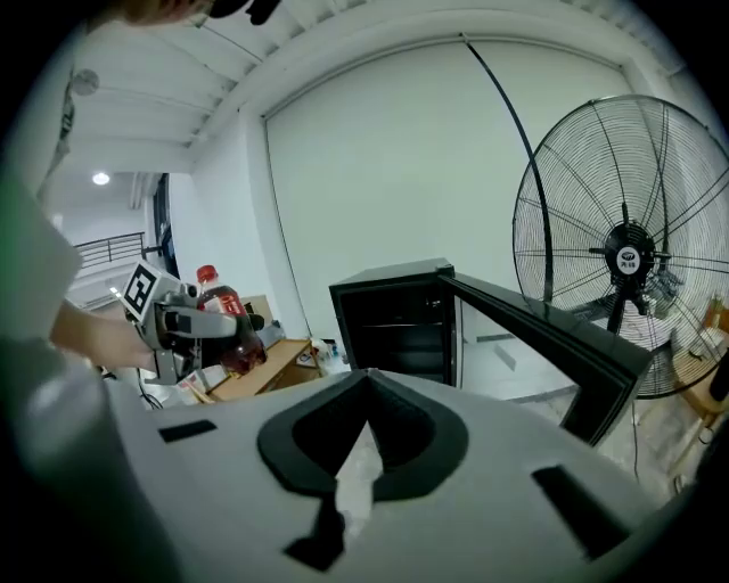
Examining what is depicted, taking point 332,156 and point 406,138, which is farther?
point 332,156

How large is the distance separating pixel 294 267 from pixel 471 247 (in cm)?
126.1

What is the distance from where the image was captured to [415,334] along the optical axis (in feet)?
2.657

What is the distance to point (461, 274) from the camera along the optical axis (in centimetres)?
36.9

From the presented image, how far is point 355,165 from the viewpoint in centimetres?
96.2

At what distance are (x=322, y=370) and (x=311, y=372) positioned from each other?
0.119 meters

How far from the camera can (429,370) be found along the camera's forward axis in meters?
0.820

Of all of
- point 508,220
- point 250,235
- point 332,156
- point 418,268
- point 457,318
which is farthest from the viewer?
point 250,235

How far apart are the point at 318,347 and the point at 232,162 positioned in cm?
173.4

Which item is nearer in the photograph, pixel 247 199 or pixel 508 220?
pixel 508 220

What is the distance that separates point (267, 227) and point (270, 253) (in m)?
0.209

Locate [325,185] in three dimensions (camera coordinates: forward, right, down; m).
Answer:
(1.062, -0.284, -0.710)

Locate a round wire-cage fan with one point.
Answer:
(625, 252)

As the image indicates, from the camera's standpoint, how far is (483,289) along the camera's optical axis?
23.5cm

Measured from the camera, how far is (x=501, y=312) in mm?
174

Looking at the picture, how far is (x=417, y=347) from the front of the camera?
0.827m

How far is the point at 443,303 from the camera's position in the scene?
0.402m

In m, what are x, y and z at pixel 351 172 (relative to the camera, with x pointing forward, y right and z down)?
(0.983, -0.097, -0.746)
